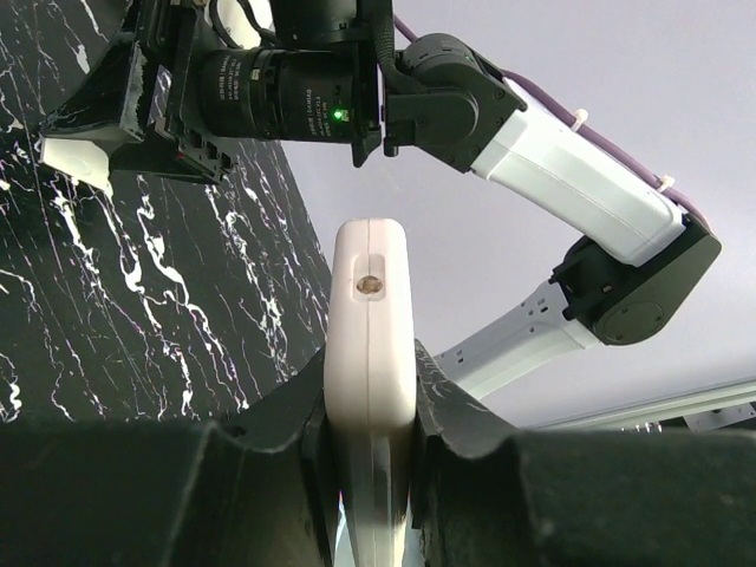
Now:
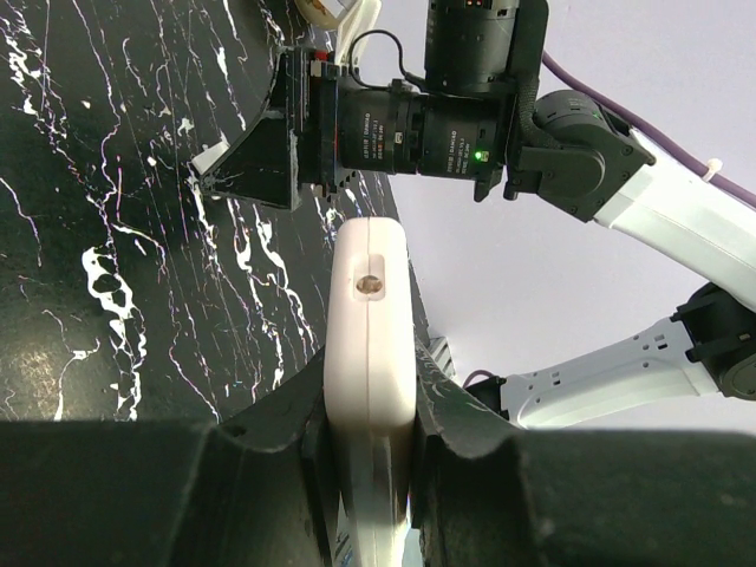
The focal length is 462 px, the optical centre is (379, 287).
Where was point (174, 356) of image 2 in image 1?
[58, 400]
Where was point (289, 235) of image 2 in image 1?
[186, 246]
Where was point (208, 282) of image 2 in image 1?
[93, 312]
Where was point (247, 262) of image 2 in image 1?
[138, 283]
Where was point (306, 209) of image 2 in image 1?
[202, 216]
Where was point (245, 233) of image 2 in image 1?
[132, 251]
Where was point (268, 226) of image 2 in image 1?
[160, 240]
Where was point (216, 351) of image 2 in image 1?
[110, 385]
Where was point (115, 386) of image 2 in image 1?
out of view
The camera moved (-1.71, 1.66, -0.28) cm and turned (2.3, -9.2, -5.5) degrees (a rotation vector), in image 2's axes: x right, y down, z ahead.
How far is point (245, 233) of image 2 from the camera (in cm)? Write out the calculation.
Same point in image 1: (132, 251)
Lens distortion: small
Corrected for the turn = (132, 251) rotated by (-2.3, 9.2, 5.5) degrees = (224, 253)
Disparity in x = 224 - 245 = -21 px
Pixels from centre = 224 - 379 = -155 px
Depth = (focal length * move right - pixels from centre * move ahead) / disparity = (462 * (-1.71) - (-155) * (-0.28)) / (-21) = (-790.02 - 43.4) / (-21) = -833.42 / (-21) = 39.7 cm
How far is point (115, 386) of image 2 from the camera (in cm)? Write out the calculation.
Same point in image 1: out of view, so can't triangulate
Depth by eye: about 25.1 cm
